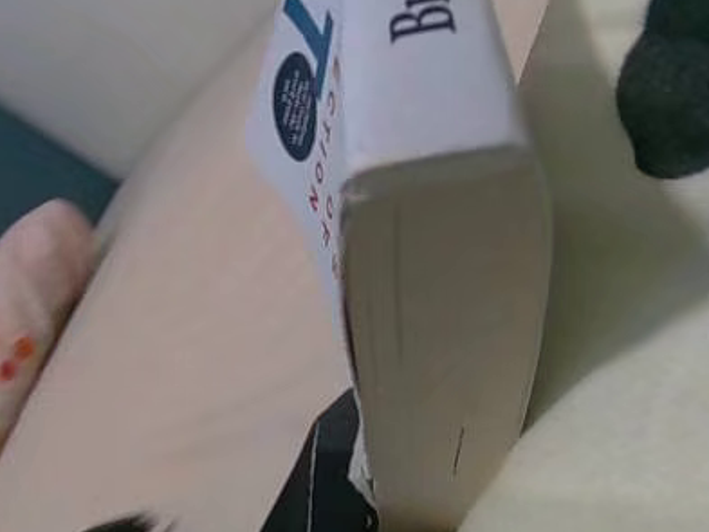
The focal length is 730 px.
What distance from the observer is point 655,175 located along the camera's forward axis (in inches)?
2.73

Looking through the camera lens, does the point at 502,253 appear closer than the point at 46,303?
Yes

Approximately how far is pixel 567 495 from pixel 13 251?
3.340 ft

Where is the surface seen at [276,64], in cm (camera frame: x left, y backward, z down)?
(1.4, -13.6, -3.7)

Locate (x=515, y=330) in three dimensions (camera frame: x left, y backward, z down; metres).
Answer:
(-0.013, -0.059, 0.005)

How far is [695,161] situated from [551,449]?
29mm

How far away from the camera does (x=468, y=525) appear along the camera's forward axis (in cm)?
7.0

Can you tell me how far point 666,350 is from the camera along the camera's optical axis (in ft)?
0.204

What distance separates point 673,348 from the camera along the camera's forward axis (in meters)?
0.062

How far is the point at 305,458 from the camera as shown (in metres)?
0.078

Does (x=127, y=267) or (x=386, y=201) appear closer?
(x=386, y=201)

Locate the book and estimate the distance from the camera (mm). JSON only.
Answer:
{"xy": [441, 253], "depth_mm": 55}

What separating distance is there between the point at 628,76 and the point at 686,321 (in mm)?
27

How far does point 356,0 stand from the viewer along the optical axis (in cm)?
6.8

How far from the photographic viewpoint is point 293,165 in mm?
133

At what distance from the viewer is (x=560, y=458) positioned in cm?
6.4
